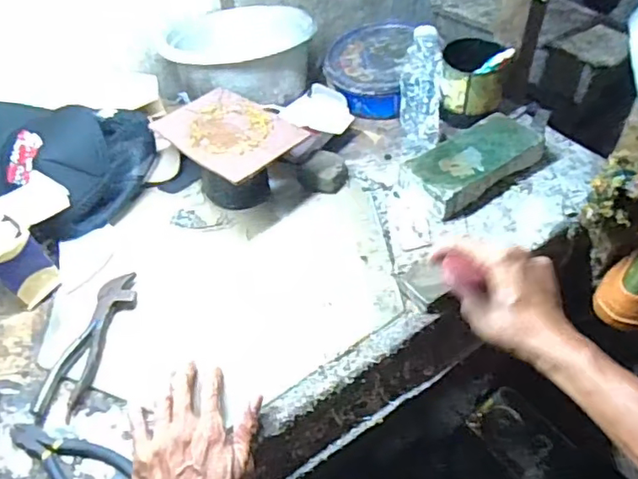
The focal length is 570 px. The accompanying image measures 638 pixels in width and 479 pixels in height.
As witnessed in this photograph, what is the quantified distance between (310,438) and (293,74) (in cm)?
53.6

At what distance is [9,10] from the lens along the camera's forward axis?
0.842 metres

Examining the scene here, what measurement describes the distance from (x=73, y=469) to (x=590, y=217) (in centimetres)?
62.3

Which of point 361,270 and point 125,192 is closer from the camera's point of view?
point 361,270

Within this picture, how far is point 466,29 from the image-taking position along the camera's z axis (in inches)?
42.63

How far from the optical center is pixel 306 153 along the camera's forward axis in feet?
2.667

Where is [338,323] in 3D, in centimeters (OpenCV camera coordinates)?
(2.1, 9.3, 63.2)

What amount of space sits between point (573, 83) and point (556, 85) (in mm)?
28

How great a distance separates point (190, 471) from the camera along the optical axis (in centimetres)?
48.5

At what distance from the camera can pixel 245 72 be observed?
32.35 inches

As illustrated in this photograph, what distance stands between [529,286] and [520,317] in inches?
1.33

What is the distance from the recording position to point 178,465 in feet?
1.596

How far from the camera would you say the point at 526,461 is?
0.849 m

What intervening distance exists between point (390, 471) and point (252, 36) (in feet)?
2.475

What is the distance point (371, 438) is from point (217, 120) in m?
0.608

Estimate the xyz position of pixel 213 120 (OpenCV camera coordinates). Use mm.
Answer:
(-138, -155, 746)

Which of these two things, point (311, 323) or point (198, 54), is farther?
point (198, 54)

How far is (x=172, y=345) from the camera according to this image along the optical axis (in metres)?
0.632

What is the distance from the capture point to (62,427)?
559 millimetres

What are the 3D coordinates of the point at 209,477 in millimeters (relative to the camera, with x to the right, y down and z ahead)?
(-95, 206, 486)

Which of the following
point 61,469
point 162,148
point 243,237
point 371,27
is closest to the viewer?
point 61,469

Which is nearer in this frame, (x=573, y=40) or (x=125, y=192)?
(x=125, y=192)

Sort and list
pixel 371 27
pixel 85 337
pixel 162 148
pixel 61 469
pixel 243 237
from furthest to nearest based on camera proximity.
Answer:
1. pixel 371 27
2. pixel 162 148
3. pixel 243 237
4. pixel 85 337
5. pixel 61 469
